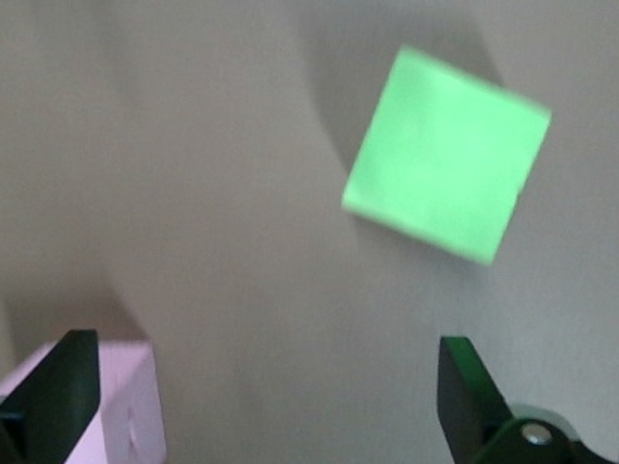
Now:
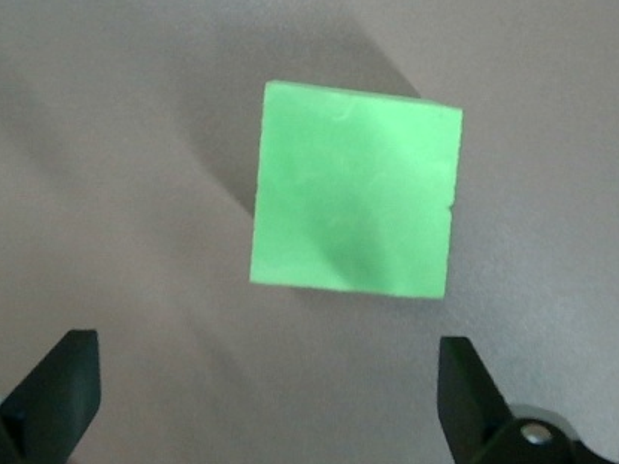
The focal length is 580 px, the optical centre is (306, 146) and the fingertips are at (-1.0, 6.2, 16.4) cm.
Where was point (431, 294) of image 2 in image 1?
[482, 259]
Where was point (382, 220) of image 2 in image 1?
[460, 184]
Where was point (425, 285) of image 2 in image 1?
[479, 250]
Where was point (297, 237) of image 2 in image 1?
[388, 181]
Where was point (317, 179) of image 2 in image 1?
[417, 140]
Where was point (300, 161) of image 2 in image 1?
[407, 122]
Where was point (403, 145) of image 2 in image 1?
[494, 131]
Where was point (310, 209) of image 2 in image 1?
[404, 162]
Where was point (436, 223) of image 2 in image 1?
[503, 199]
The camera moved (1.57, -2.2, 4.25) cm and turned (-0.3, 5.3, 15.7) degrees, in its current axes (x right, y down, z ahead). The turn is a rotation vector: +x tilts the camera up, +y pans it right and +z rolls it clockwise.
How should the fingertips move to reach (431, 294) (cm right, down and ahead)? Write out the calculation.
In image 1: (482, 259)
Lens distortion: small
With the camera's turn undone = (482, 259) rotated by (0.3, -5.3, -15.7) degrees = (448, 210)
Disparity in y = 210 - 294 = -84 px
Pixels from centre = 210 - 146 = 64 px
Depth = (focal length · move down - pixels from centre · move ahead) / disparity = (580 · (-2.2) - 64 · 4.25) / (-84) = (-1276 - 272) / (-84) = -1548 / (-84) = 18.4 cm
Right of the camera = (x - centre x) · depth / focal length = (431 - 306) · 18.4 / 580 = 4.0 cm
Down from the camera = (y - centre y) · depth / focal length = (294 - 146) · 18.4 / 580 = 4.7 cm
Offset = (right, down, depth) - fingertips = (4.0, 4.7, 18.4) - (-1.0, 6.2, 16.4) = (5.0, -1.5, 2.0) cm
Would closing now pinch that exact spot? no
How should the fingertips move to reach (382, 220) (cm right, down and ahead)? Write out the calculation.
In image 1: (460, 184)
Lens distortion: small
With the camera's turn undone = (460, 184) rotated by (0.3, -5.3, -15.7) degrees = (408, 145)
Disparity in y = 145 - 220 = -75 px
Pixels from centre = 145 - 146 = -1 px
Depth = (focal length · move down - pixels from centre · move ahead) / disparity = (580 · (-2.2) - (-1) · 4.25) / (-75) = (-1276 - (-4.25)) / (-75) = -1271.75 / (-75) = 17.0 cm
Right of the camera = (x - centre x) · depth / focal length = (382 - 306) · 17.0 / 580 = 2.2 cm
Down from the camera = (y - centre y) · depth / focal length = (220 - 146) · 17.0 / 580 = 2.2 cm
Offset = (right, down, depth) - fingertips = (2.2, 2.2, 17.0) - (-1.0, 6.2, 16.4) = (3.2, -4.0, 0.6) cm
Would closing now pinch that exact spot? no
